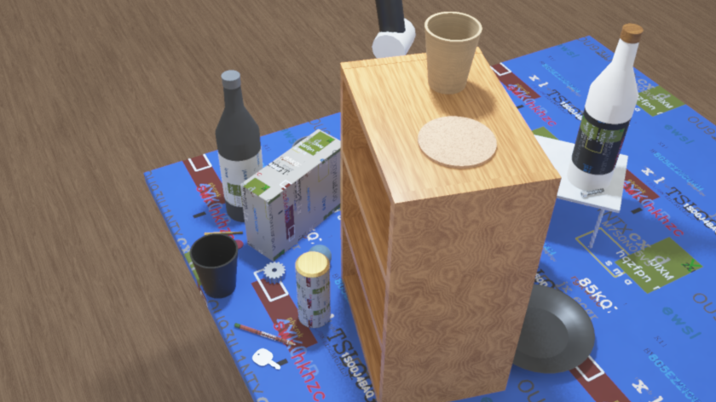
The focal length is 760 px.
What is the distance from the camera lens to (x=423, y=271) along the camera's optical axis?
3.004 ft

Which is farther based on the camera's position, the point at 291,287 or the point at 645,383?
the point at 291,287

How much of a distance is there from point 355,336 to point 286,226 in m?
0.23

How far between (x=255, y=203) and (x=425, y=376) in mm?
411

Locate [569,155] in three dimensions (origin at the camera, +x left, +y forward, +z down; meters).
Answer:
(-0.388, 1.387, -0.084)

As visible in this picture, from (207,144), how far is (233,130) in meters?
1.59

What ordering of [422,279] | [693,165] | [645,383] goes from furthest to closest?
[693,165]
[645,383]
[422,279]

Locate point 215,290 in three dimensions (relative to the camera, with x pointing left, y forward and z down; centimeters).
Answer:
(23.7, 126.1, 14.8)

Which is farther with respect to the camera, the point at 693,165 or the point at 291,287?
the point at 693,165

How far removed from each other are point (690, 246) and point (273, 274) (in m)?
0.76

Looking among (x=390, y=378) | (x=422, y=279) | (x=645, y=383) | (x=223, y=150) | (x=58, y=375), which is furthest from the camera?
(x=58, y=375)

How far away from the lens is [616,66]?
116.9 centimetres

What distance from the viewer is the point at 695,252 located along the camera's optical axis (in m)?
1.37

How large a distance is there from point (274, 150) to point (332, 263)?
336mm

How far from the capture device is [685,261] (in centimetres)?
135.7

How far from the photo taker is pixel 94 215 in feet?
8.36

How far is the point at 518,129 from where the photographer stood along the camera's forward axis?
922 millimetres

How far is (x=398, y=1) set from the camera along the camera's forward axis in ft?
4.80

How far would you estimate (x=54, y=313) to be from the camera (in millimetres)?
2247

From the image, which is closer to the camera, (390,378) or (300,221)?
(390,378)

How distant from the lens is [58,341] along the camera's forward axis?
2.17 meters

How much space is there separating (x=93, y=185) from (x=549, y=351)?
191.8cm

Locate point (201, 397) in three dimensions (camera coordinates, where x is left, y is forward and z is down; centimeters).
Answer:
(42.1, 205.0, 52.9)
